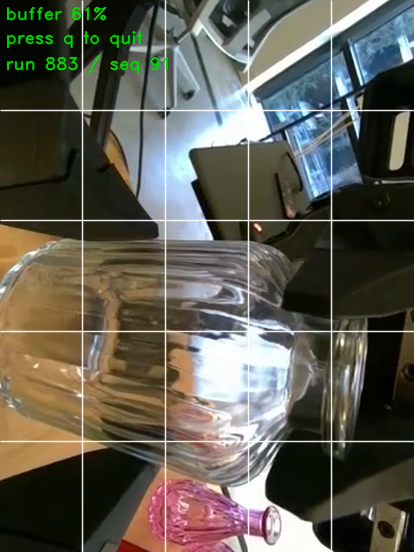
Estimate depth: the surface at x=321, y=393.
0.07 metres.
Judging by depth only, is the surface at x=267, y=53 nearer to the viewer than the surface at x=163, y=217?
No.
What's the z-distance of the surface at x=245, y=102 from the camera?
3.43 metres.
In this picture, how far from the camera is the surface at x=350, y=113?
3.01 metres.
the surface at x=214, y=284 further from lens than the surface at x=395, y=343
No.
